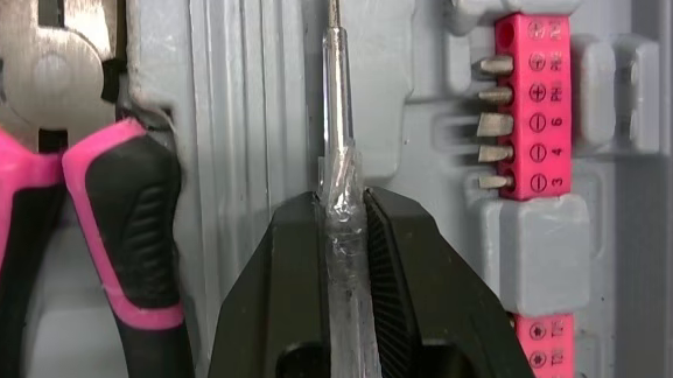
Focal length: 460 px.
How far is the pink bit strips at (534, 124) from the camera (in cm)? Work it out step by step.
Physical size ≈ 4.5 cm
Edge pixels: (532, 15), (536, 197)
Size in pixels = √((536 − 532)² + (197 − 15)²) = 182 px
Distance = focal length × physical size / size in pixels = 460 × 4.5 / 182 = 11.4 cm
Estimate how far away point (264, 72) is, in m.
0.10
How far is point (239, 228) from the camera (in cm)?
10.4
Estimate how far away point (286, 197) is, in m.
0.10
